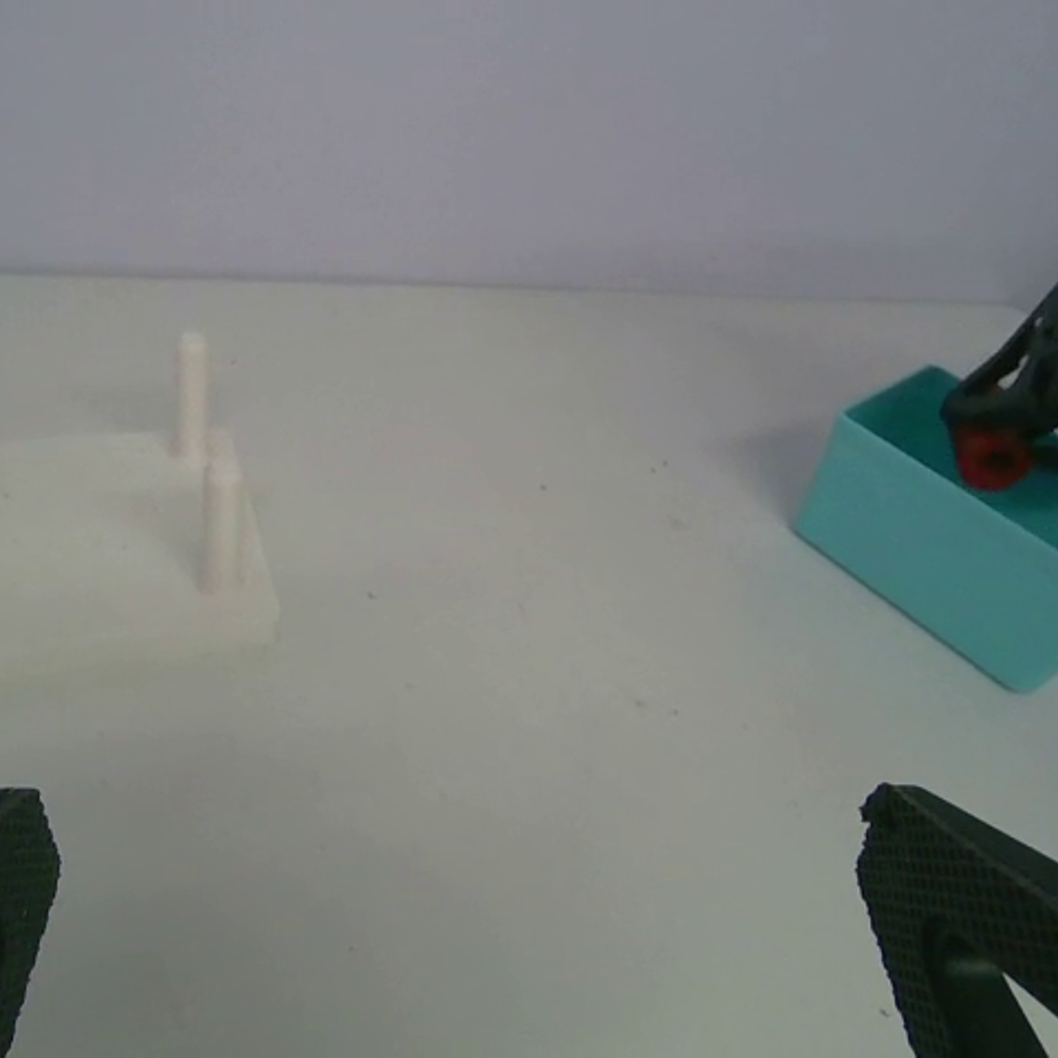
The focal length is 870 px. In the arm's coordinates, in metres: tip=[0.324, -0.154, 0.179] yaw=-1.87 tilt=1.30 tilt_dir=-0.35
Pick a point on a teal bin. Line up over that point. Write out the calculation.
Teal bin: pixel (942, 578)
Spot straight below the gripper: below the picture
Offset right in the picture ≈ 0.253 m
Offset up in the picture ≈ 0.229 m
Picture right, in the arm's axes = (cos(yaw), sin(yaw)) = (cos(-1.87), sin(-1.87)) = (-0.295, -0.956)
Picture up, in the arm's axes = (-sin(yaw), cos(yaw)) = (0.956, -0.295)
Move = offset right × picture right + offset up × picture up = 0.253 × (-0.295, -0.956) + 0.229 × (0.956, -0.295) = (0.144, -0.309) m
New position = tip + move = (0.324, -0.154) + (0.144, -0.309) = (0.468, -0.463) m
Distance to move = √(0.144² + (-0.309)²) = 0.341 m
Lined up to begin with (within 0.02 m)? 0.341 ≥ 0.02, so no
